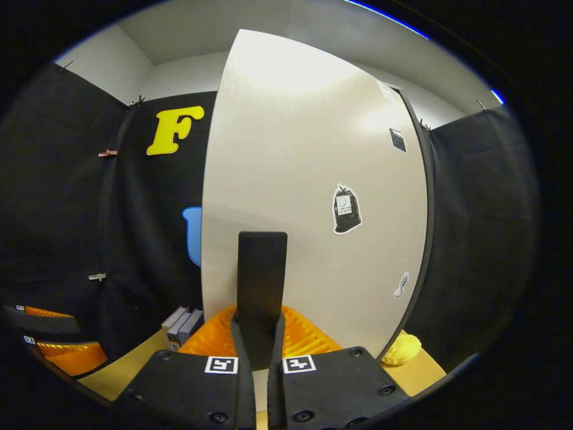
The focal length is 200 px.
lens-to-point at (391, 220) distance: 8.2in
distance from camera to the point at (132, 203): 24.0in
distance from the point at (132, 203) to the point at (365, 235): 33.0in
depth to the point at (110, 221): 22.8in
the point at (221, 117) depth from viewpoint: 6.4in
